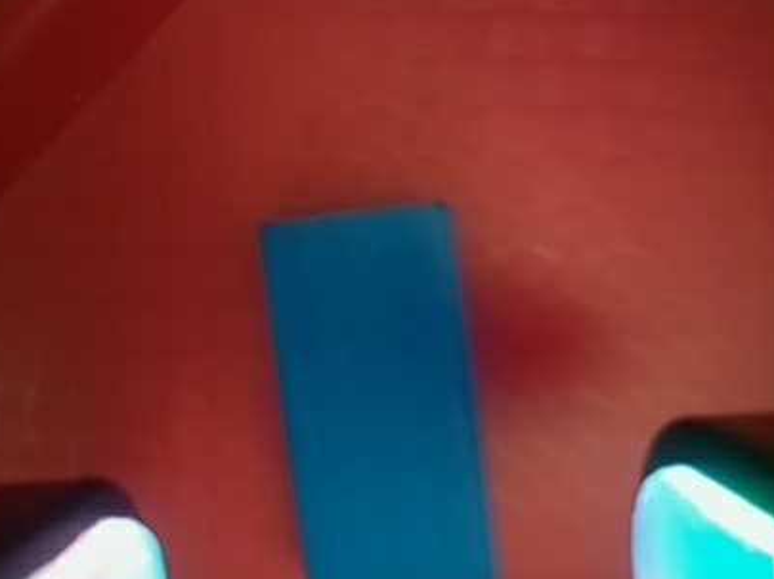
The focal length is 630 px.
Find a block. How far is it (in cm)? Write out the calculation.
Pixel: (377, 404)
Opposite edges: (285, 425), (474, 400)
Size in pixels = sqrt((474 - 285)^2 + (425 - 400)^2) = 191 px
True size ≈ 3.3 cm
Depth = focal length * true size / size in pixels = 630 * 3.3 / 191 = 10.9 cm
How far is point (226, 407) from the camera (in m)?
0.132
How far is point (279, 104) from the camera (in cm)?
13.4
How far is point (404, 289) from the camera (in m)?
0.109
